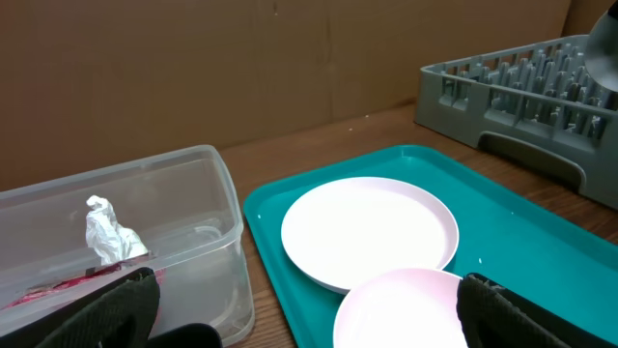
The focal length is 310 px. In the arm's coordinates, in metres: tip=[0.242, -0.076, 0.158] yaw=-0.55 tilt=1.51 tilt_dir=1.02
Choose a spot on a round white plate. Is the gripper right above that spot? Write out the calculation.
Round white plate: at (368, 226)
Spot straight below the gripper: below the image
Offset right in the image: about 0.055 m
Offset up in the image: about 0.219 m
Image right, in the arm's axes = (cos(yaw), sin(yaw)) = (cos(-0.55), sin(-0.55)) = (0.853, -0.523)
Image up, in the arm's axes = (-sin(yaw), cos(yaw)) = (0.523, 0.853)
Move = offset right * image right + offset up * image up = 0.055 * (0.853, -0.523) + 0.219 * (0.523, 0.853) = (0.161, 0.158) m
Target = tip + move = (0.242, -0.076) + (0.161, 0.158) = (0.403, 0.082) m
Length of the move = sqrt(0.161^2 + 0.158^2) = 0.226 m
Lined up (within 0.02 m)? 0.226 >= 0.02, so no
